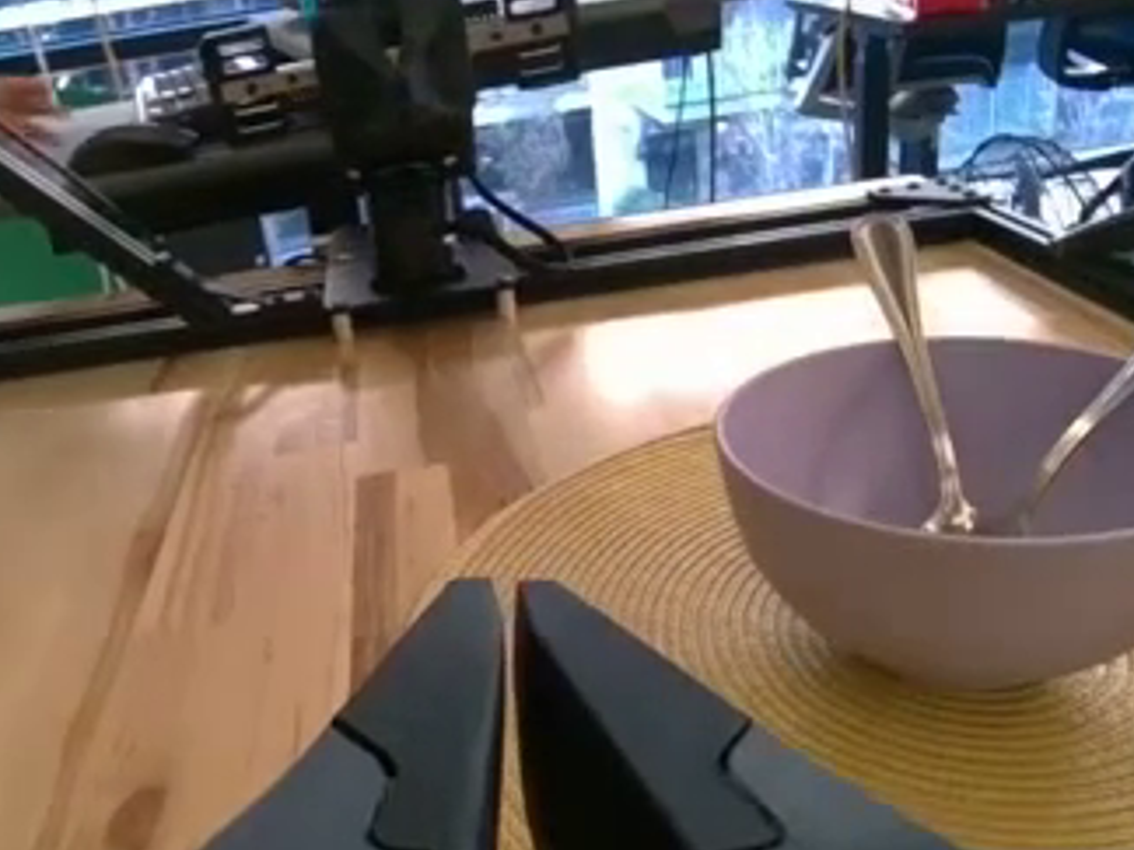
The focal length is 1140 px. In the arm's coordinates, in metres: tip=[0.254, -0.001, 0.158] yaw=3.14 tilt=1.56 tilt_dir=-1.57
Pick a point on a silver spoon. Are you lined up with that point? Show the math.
Silver spoon: pixel (883, 232)
Going straight down, the gripper lands: below the picture
Gap right in the picture ~ 0.154 m
Gap up in the picture ~ 0.313 m
Picture right, in the arm's axes = (cos(yaw), sin(yaw)) = (cos(3.14), sin(3.14)) = (-1.000, 0.002)
Picture up, in the arm's axes = (-sin(yaw), cos(yaw)) = (-0.002, -1.000)
Move = gap right * picture right + gap up * picture up = 0.154 * (-1.000, 0.002) + 0.313 * (-0.002, -1.000) = (-0.155, -0.313) m
Goal = tip + move = (0.254, -0.001) + (-0.155, -0.313) = (0.099, -0.314) m
Distance to move = sqrt((-0.155)**2 + (-0.313)**2) = 0.349 m
Lined up (within 0.02 m)? 0.349 >= 0.02, so no
